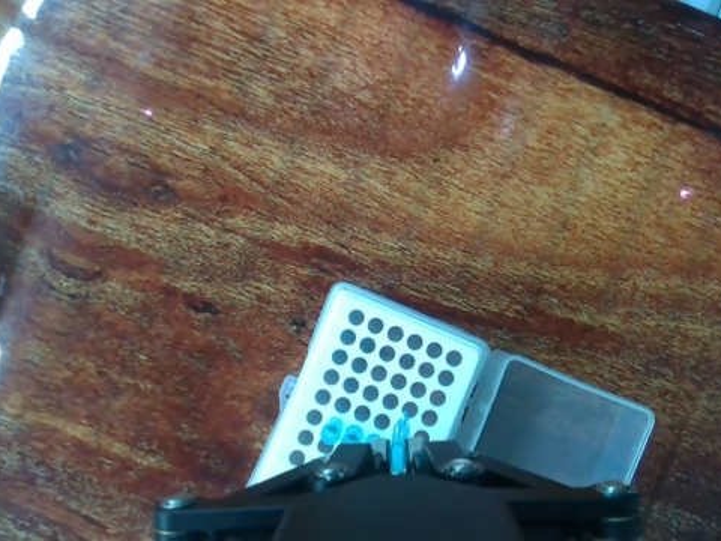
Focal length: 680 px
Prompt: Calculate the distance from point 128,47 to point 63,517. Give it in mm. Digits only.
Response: 271

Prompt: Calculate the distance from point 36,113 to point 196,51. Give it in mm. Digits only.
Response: 98

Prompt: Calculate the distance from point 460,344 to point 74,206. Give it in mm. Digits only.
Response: 236

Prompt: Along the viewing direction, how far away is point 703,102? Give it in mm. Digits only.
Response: 387

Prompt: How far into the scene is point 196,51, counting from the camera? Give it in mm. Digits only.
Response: 403

